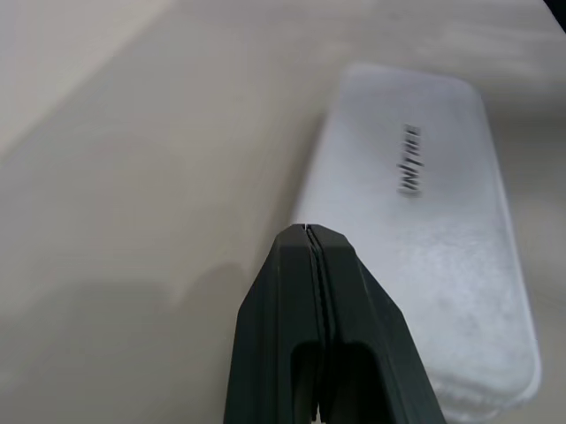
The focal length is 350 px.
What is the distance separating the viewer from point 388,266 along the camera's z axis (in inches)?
4.08

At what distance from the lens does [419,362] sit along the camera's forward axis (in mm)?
59

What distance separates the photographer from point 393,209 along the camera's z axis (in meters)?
0.120

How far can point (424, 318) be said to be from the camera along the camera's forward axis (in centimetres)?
9.4

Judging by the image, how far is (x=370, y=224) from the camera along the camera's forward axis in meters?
0.114

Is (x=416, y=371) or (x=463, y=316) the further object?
(x=463, y=316)

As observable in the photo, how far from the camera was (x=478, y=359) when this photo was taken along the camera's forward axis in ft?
0.303

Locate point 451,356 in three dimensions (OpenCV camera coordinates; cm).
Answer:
(4.5, 3.8, 9.2)

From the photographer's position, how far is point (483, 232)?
0.393 ft

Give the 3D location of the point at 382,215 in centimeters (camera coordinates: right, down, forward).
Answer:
(3.4, 0.1, 11.7)

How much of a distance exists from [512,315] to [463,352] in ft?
0.071

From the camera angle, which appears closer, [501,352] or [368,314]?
[368,314]

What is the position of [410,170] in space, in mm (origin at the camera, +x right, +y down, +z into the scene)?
(51, -17, 136)

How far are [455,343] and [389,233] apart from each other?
0.036m

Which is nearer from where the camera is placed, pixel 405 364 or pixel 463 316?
pixel 405 364

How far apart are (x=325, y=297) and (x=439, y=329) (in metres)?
0.049

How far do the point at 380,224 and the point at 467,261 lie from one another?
1.19 inches

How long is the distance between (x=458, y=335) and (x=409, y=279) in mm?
20

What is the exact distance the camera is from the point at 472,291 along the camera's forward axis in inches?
4.11

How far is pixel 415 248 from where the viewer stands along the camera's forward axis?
0.109 m
